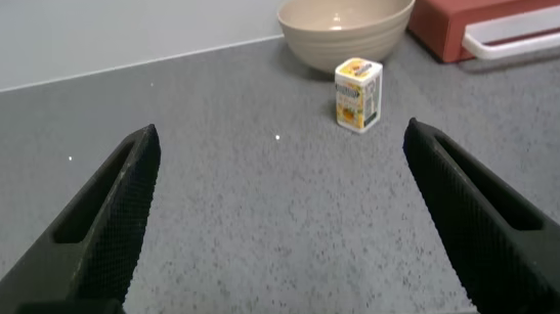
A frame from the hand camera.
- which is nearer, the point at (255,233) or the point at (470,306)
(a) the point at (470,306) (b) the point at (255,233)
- (a) the point at (470,306)
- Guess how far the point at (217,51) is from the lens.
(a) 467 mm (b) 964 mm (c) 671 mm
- (c) 671 mm
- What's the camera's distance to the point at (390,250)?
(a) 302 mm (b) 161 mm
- (a) 302 mm
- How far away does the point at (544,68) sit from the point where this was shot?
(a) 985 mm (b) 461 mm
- (b) 461 mm
